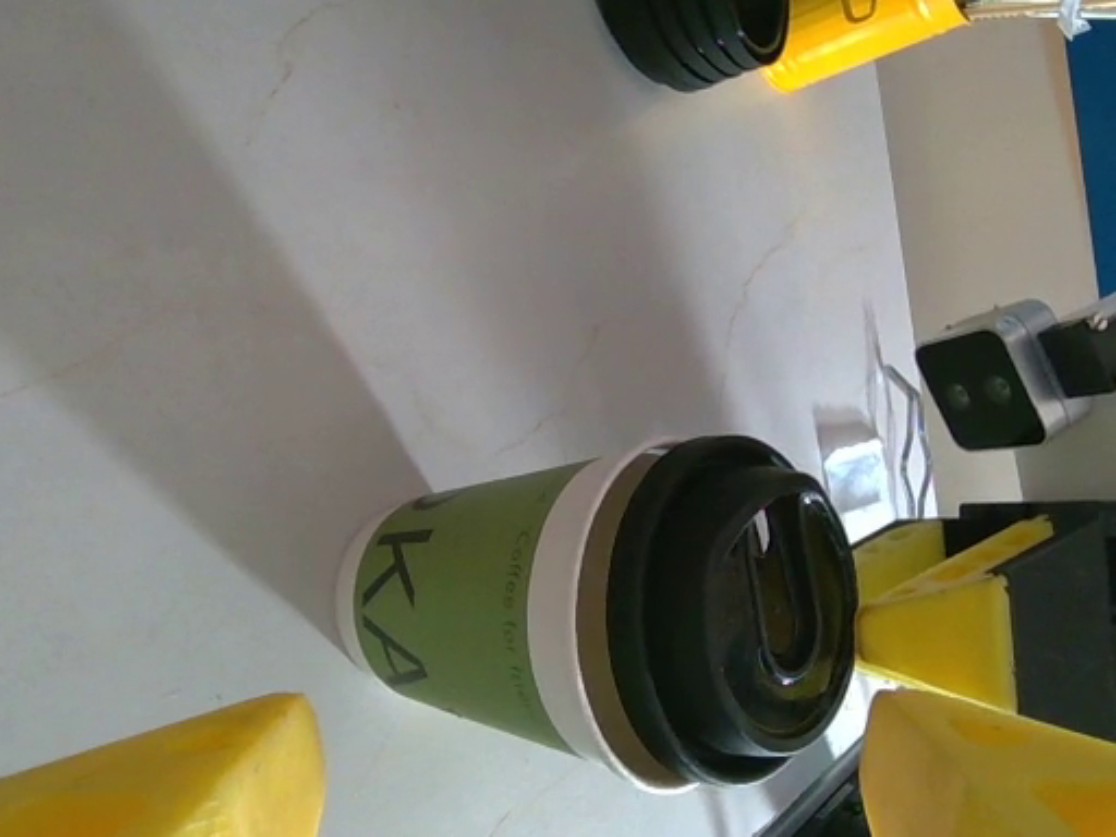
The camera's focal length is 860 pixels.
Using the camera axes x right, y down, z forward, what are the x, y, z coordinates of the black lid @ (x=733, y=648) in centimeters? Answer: (3.6, 5.3, 19.6)
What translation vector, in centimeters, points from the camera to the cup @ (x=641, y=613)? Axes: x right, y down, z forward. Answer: (1.5, 4.4, 19.2)
